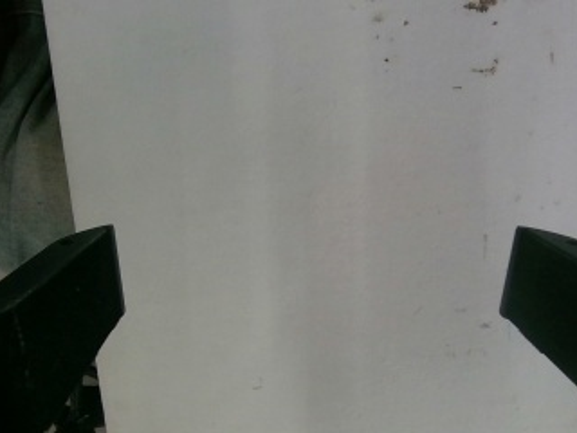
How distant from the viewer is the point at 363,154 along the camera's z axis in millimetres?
220

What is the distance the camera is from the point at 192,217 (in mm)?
225

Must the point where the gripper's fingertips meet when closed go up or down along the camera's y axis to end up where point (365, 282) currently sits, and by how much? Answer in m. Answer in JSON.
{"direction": "down", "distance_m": 0.032}

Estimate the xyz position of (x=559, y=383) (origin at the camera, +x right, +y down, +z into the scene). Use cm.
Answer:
(16.1, 9.9, 23.7)

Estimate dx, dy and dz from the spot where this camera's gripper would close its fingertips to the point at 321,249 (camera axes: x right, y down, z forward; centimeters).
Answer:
(1.5, 1.3, 11.5)

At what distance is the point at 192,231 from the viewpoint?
226mm

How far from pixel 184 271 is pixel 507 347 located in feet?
0.640

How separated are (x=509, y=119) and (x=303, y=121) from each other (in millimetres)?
112

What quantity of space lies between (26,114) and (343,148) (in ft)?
0.841

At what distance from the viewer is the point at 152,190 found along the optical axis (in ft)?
0.732

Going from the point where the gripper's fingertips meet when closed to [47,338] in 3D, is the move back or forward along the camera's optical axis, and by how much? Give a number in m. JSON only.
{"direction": "back", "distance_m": 0.047}

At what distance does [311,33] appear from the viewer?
8.35 inches

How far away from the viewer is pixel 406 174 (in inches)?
8.73

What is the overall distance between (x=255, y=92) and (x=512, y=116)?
14.2cm

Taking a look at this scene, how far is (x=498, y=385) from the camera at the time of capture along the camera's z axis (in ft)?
0.779

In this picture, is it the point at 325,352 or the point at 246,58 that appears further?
the point at 325,352

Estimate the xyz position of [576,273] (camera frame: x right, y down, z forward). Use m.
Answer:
(0.057, 0.011, 0.079)

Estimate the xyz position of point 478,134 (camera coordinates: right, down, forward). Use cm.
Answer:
(10.4, -4.5, 21.9)

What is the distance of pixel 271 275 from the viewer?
229mm

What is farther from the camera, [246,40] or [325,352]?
[325,352]

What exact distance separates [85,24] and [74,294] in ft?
0.649

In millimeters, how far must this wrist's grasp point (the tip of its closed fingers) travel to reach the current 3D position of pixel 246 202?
116

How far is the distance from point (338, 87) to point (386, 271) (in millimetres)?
107

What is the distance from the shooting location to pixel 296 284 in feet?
0.755
